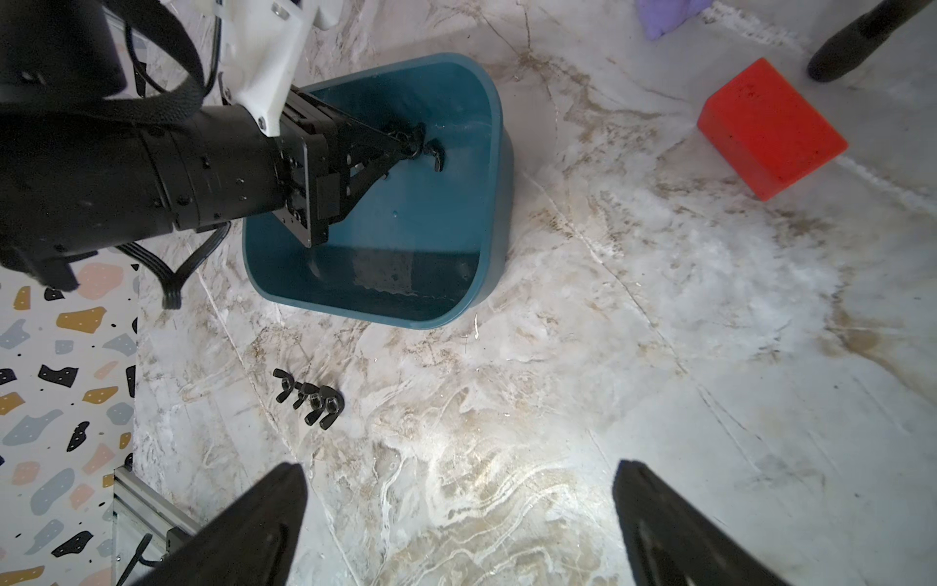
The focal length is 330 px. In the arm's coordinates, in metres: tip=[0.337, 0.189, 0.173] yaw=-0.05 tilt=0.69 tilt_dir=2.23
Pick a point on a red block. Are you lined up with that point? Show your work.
Red block: pixel (770, 127)
Spot straight below the gripper: (567, 378)
Error right in the picture: about 0.102 m
Error up in the picture: about 0.129 m
Picture right, in the arm's axes = (cos(yaw), sin(yaw)) = (cos(-0.05), sin(-0.05)) = (0.999, -0.050)
Picture up, in the arm's axes = (-sin(yaw), cos(yaw)) = (0.050, 0.999)
Move = error right * picture right + error up * picture up = 0.102 * (0.999, -0.050) + 0.129 * (0.050, 0.999) = (0.108, 0.124) m
Goal = tip + move = (0.337, 0.189) + (0.108, 0.124) = (0.445, 0.313) m
Distance to move = sqrt(0.108^2 + 0.124^2) = 0.164 m
Lined up (within 0.02 m)? 0.164 >= 0.02, so no
